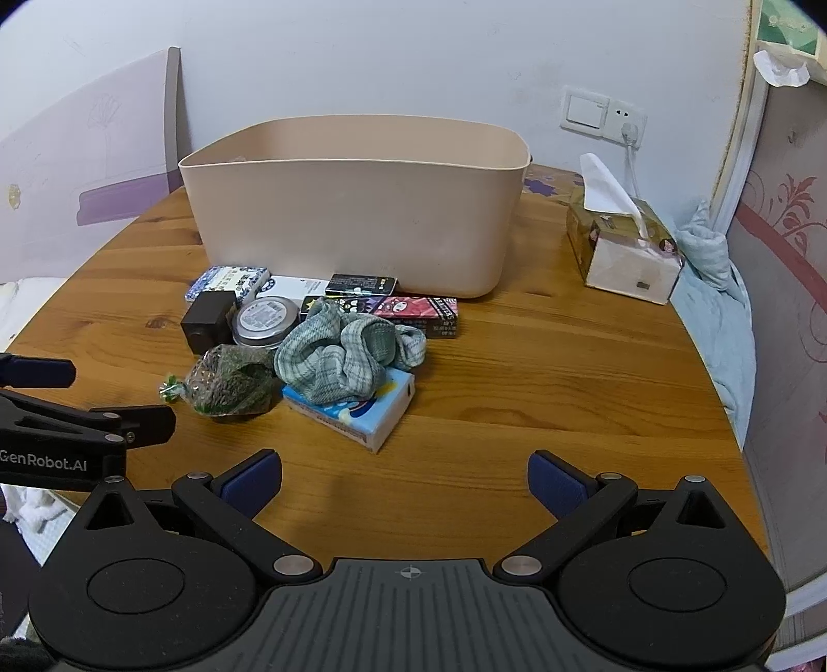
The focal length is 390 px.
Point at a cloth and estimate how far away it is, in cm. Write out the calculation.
Location: (334, 357)
Endpoints: (335, 402), (363, 313)
Size in the image = sqrt((363 - 335)^2 + (402 - 313)^2) = 93 px
Real size: about 5.0 cm
Distance = focal length * real size / size in the image = 390 * 5.0 / 93 = 21.0 cm
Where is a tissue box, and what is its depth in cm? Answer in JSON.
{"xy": [613, 257], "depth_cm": 31.6}
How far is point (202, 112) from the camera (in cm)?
62.2
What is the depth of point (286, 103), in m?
0.616
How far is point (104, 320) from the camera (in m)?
0.296
